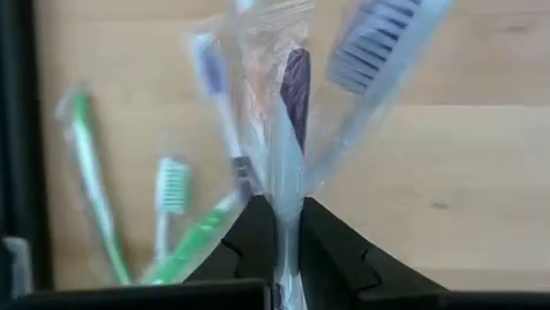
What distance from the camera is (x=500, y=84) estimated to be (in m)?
0.201

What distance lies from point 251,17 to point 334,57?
4.9cm

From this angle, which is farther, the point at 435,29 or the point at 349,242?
the point at 435,29

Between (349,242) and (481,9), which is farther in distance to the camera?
(481,9)

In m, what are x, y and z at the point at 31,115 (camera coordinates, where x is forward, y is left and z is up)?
(0.199, 0.136, 0.022)

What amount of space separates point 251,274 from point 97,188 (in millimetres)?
178

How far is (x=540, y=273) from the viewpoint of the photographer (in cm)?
21.8

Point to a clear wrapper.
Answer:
[285, 107]

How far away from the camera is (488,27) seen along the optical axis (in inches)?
7.71

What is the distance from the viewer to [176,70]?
203mm

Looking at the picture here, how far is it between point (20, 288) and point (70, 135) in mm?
90

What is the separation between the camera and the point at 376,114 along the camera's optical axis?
0.673ft

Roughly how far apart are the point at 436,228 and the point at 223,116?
5.28 inches

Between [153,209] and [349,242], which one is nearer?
[349,242]

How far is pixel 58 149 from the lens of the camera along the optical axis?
210mm

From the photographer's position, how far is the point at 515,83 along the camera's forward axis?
0.200 m

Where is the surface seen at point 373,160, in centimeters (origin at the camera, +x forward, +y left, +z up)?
(20.9, -5.3, -0.3)

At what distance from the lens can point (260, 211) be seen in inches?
3.75
